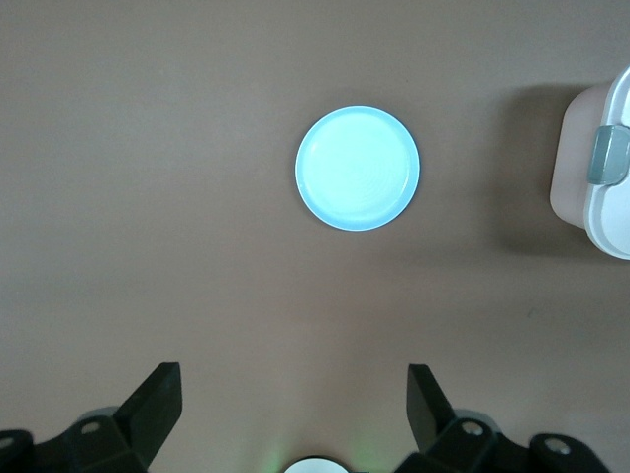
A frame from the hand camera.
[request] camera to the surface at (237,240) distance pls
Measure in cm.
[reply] 62.9
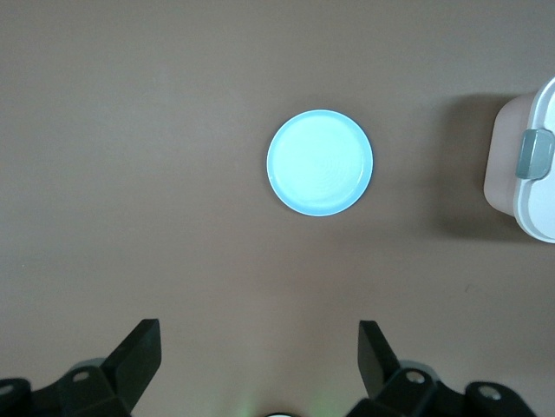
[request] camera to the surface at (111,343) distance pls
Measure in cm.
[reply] 69.9
